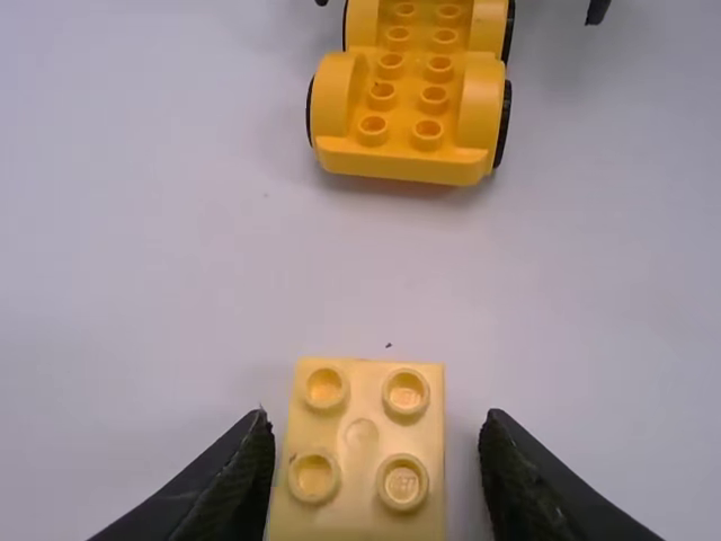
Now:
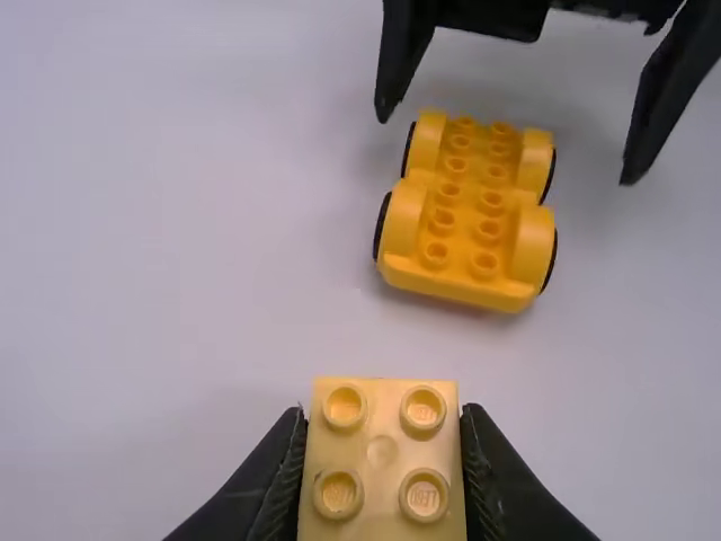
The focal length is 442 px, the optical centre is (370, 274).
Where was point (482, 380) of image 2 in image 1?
[438, 262]
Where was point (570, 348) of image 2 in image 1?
[537, 220]
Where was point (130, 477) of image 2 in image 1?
[65, 395]
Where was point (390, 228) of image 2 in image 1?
[317, 106]
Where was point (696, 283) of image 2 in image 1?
[685, 136]
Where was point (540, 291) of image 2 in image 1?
[496, 155]
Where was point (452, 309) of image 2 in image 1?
[404, 193]
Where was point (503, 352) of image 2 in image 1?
[460, 231]
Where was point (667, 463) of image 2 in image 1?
[644, 326]
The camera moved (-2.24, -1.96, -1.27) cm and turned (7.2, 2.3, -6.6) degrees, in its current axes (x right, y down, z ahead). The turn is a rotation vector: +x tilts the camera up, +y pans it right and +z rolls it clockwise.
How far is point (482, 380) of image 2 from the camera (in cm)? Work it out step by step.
In image 1: (438, 262)
Lens distortion: small
Corrected for the turn = (438, 262) rotated by (-7.2, -2.3, 6.6) degrees = (418, 324)
Disparity in x = 418 − 482 = -64 px
Pixels from centre = 418 − 370 = 48 px
Depth = (focal length × move right − pixels from centre × move ahead) ÷ disparity = (442 × (-2.24) − 48 × (-1.27)) ÷ (-64) = (-990.08 − (-60.96)) ÷ (-64) = -929.12 ÷ (-64) = 14.5 cm
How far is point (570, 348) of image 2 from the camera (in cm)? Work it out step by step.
In image 1: (537, 220)
Lens distortion: small
Corrected for the turn = (537, 220) rotated by (-7.2, -2.3, 6.6) degrees = (518, 294)
Disparity in y = 294 − 348 = -54 px
Pixels from centre = 294 − 274 = 20 px
Depth = (focal length × move down − pixels from centre × move ahead) ÷ disparity = (442 × (-1.96) − 20 × (-1.27)) ÷ (-54) = (-866.32 − (-25.4)) ÷ (-54) = -840.92 ÷ (-54) = 15.6 cm
